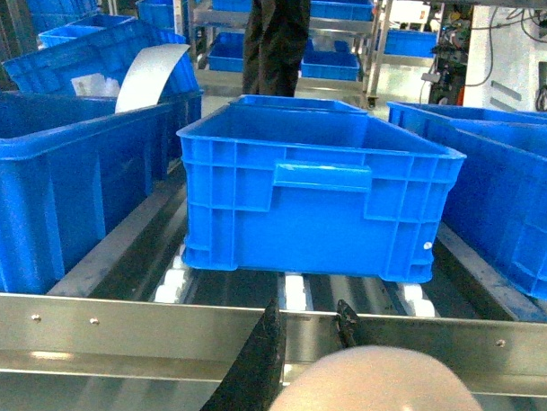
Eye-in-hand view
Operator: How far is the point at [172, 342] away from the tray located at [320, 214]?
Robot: Best guess: 210 mm.
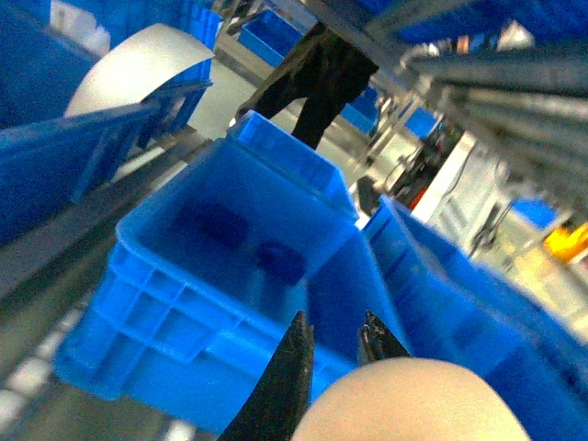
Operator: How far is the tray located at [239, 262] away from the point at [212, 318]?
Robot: Best guess: 400 mm.
